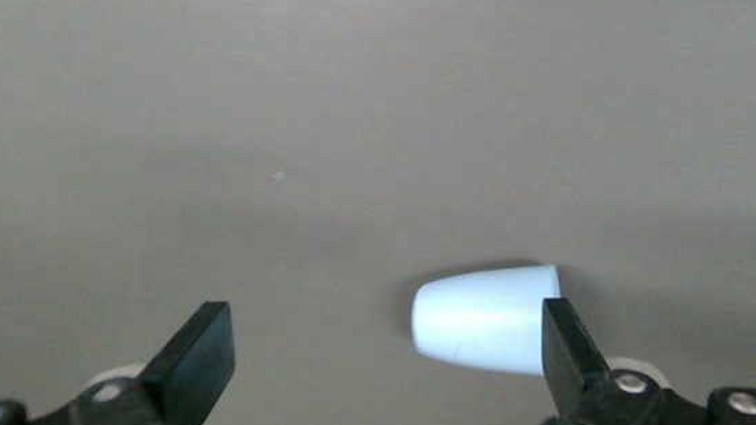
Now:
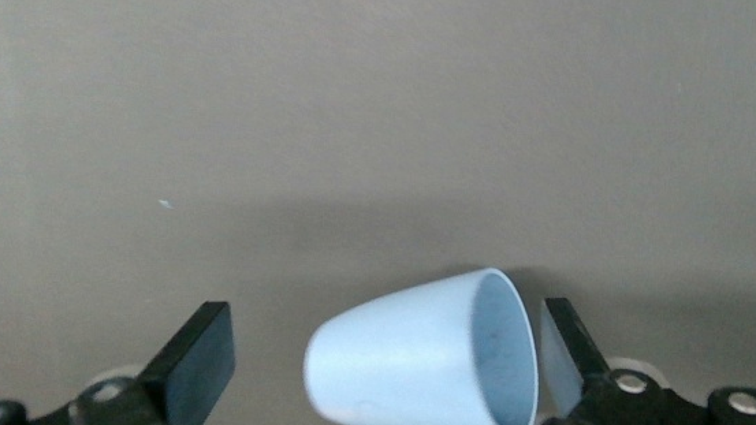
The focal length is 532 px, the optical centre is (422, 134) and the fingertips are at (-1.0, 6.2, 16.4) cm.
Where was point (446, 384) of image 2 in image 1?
[527, 338]
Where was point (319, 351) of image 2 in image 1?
[422, 306]
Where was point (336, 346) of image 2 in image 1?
[437, 302]
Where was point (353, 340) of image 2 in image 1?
[451, 300]
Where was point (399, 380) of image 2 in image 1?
[492, 332]
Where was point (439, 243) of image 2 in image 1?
[489, 236]
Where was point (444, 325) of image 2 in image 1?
[527, 300]
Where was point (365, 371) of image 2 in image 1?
[465, 323]
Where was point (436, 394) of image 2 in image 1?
[518, 343]
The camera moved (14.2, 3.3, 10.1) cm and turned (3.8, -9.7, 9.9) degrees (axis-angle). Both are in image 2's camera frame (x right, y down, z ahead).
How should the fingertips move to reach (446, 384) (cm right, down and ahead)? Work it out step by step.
Match in image 1: (527, 338)
Lens distortion: small
Without the rotation = (527, 338) rotated by (-3.8, 9.7, -9.9) degrees = (669, 361)
Disparity in x = 669 − 446 = 223 px
Pixels from centre = 669 − 422 = 247 px
Depth = (focal length × move right − pixels from centre × move ahead) / disparity = (532 × 14.2 − 247 × 10.1) / 223 = (7554.4 − 2494.7) / 223 = 5059.7 / 223 = 22.7 cm
Right of the camera = (x − centre x) × depth / focal length = (446 − 422) × 22.7 / 532 = 1.0 cm
Down from the camera = (y − centre y) × depth / focal length = (384 − 134) × 22.7 / 532 = 10.7 cm
Offset = (right, down, depth) − fingertips = (1.0, 10.7, 22.7) − (-1.0, 6.2, 16.4) = (2.0, 4.5, 6.3) cm
Between the fingers? no
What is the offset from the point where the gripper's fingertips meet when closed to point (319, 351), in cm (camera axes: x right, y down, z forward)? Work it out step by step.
Match in image 1: (422, 306)
Lens distortion: small
Without the rotation = (422, 306) rotated by (-3.8, 9.7, -9.9) degrees = (548, 339)
Disparity in x = 548 − 319 = 229 px
Pixels from centre = 548 − 422 = 126 px
Depth = (focal length × move right − pixels from centre × move ahead) / disparity = (532 × 14.2 − 126 × 10.1) / 229 = (7554.4 − 1272.6) / 229 = 6281.8 / 229 = 27.4 cm
Right of the camera ≈ -5.4 cm
Down from the camera ≈ 11.3 cm
Offset = (right, down, depth) − fingertips = (-5.4, 11.3, 27.4) − (-1.0, 6.2, 16.4) = (-4.4, 5.1, 11.0) cm
Between the fingers? no
